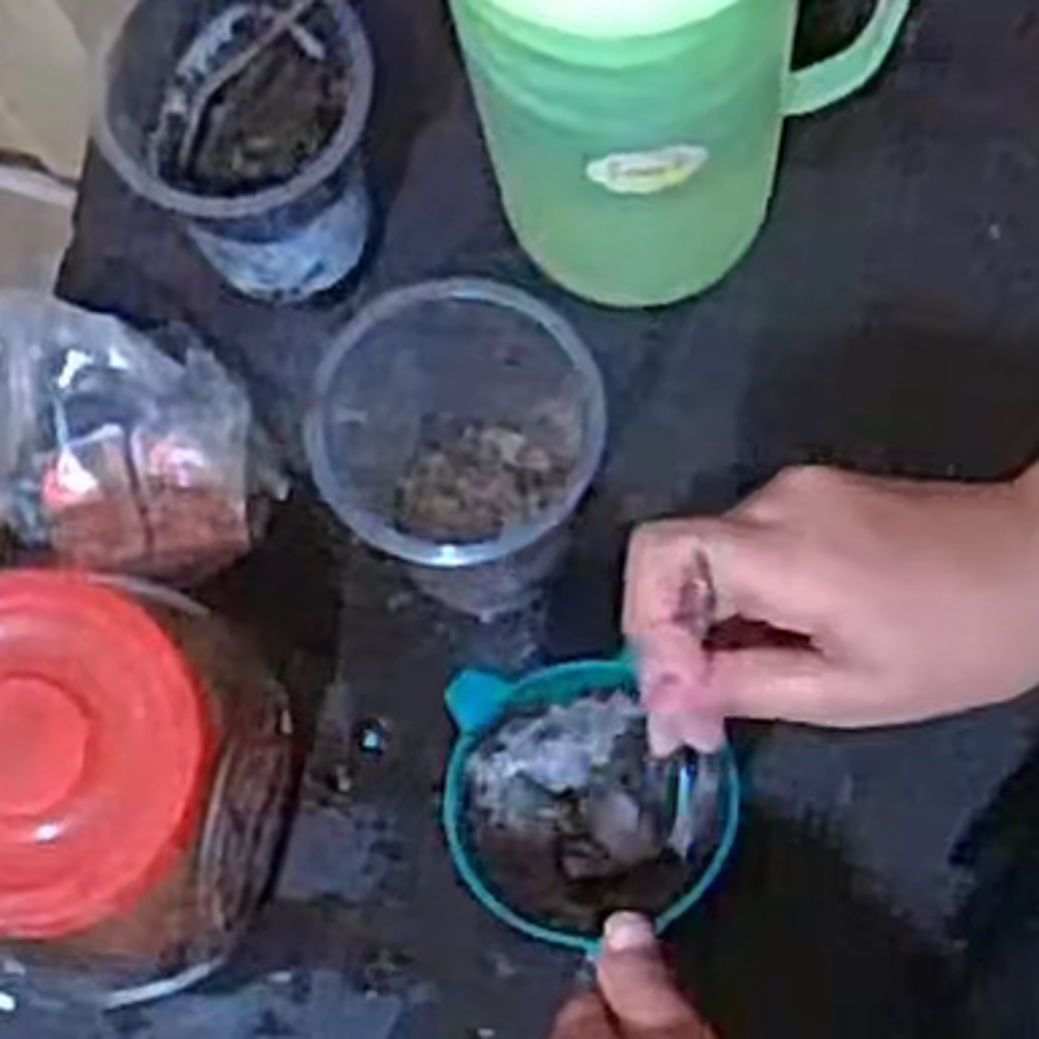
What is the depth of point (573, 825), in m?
0.565
